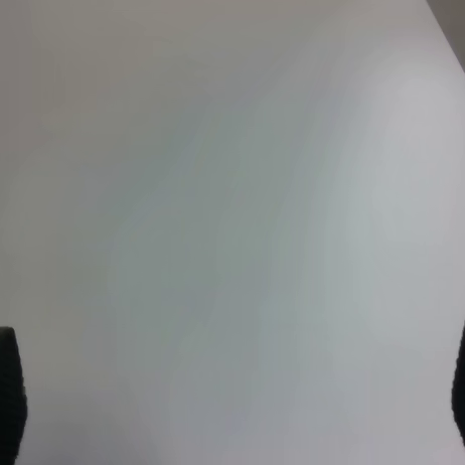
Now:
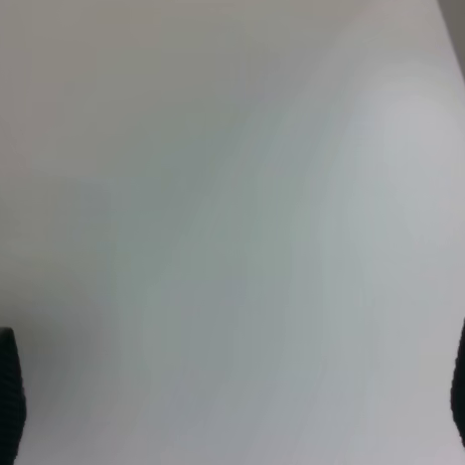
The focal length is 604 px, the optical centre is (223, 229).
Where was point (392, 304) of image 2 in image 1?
[395, 214]
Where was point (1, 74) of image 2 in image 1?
[39, 59]
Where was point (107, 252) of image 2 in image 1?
[127, 182]
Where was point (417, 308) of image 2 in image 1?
[419, 216]
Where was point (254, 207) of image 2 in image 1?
[262, 146]
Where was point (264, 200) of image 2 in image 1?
[271, 140]
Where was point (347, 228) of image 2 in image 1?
[350, 158]
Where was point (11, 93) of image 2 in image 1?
[47, 71]
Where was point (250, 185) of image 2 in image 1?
[258, 130]
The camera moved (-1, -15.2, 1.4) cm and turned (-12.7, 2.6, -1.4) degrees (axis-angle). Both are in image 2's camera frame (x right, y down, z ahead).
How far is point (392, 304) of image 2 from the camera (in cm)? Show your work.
Match in image 1: (395, 214)
Lens distortion: small
Without the rotation = (395, 214) rotated by (12.7, -2.6, 1.4) degrees = (372, 82)
Shift in y = 82 - 304 = -222 px
Pixels from centre = 82 - 229 = -147 px
Depth = (focal length * move down - pixels from centre * move ahead) / shift = (604 * (-15.2) - (-147) * 1.4) / (-222) = (-9180.8 - (-205.8)) / (-222) = -8975 / (-222) = 40.4 cm
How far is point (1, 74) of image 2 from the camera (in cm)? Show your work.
Match in image 1: (39, 59)
Lens distortion: small
Without the rotation = (39, 59) rotated by (12.7, -2.6, 1.4) degrees = (-4, -108)
Shift in y = -108 - 74 = -182 px
Pixels from centre = -108 - 229 = -337 px
Depth = (focal length * move down - pixels from centre * move ahead) / shift = (604 * (-15.2) - (-337) * 1.4) / (-182) = (-9180.8 - (-471.8)) / (-182) = -8709 / (-182) = 47.9 cm
